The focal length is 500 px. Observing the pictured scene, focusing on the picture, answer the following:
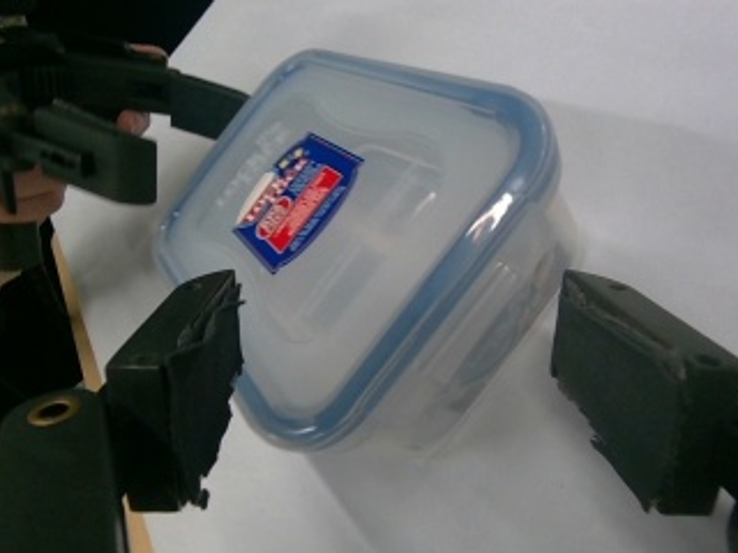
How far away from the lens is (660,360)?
0.070m

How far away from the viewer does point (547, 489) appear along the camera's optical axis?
12.0 centimetres

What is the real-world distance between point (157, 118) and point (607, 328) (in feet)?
1.223

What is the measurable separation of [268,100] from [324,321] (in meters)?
0.096

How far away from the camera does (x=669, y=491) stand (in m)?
0.070

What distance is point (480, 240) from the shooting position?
0.099 meters

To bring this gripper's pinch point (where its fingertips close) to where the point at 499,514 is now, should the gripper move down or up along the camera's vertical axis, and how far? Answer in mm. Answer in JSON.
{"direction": "down", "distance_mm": 52}

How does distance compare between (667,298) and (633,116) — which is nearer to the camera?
(667,298)

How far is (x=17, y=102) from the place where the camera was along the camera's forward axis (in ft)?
0.524

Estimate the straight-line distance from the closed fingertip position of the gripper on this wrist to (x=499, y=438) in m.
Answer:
0.050

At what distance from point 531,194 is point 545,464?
6.7cm

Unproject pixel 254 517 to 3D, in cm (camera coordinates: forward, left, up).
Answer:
(16.5, 3.8, -8.0)

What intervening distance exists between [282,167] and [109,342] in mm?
182

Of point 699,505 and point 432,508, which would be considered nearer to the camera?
point 699,505

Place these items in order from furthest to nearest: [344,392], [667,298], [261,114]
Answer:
[261,114], [667,298], [344,392]

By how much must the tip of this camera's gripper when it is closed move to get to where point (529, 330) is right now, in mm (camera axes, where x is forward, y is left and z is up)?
(26, -38, -8)

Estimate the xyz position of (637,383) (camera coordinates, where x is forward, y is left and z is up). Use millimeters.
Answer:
(75, -40, -16)

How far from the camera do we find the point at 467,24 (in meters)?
0.213

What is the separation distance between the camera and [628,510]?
10.9 cm

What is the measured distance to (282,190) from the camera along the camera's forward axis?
14.1cm

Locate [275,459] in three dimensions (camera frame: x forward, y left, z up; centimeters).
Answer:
(17.0, 3.2, -6.3)

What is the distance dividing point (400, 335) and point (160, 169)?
0.283m

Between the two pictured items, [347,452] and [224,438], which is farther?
[224,438]

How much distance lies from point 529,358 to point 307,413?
0.065 metres

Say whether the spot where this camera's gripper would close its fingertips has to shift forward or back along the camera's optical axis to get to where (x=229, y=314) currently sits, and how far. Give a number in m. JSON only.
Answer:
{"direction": "back", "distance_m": 0.027}

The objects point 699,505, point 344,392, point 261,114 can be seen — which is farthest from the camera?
point 261,114

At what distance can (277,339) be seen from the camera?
0.117 meters
